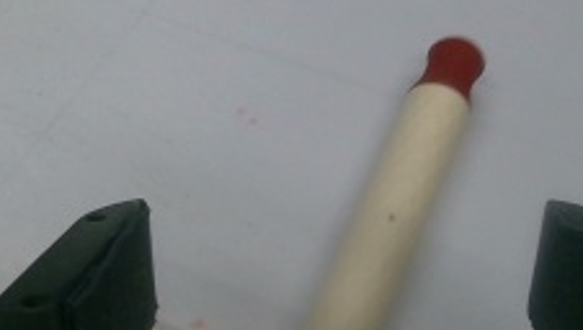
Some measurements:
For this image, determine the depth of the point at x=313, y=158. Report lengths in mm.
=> Approx. 196 mm.
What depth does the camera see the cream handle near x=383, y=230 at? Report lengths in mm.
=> Approx. 177 mm.
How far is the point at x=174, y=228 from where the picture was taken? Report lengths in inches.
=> Approx. 7.1 in.
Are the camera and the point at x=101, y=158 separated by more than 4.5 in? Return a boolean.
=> True
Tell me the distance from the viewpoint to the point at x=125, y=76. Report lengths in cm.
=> Approx. 21.4 cm.
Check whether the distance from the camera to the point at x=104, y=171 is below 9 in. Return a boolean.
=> True
